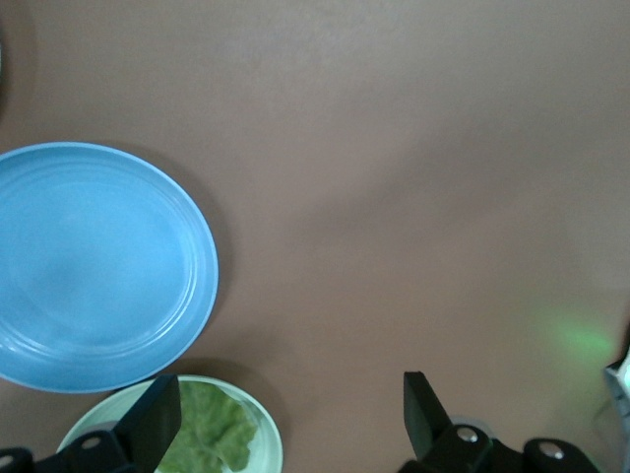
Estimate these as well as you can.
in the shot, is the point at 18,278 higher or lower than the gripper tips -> higher
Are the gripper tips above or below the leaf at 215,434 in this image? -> above
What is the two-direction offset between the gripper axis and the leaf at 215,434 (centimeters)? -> left 8 cm / down 14 cm
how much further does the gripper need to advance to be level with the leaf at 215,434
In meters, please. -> 0.16 m
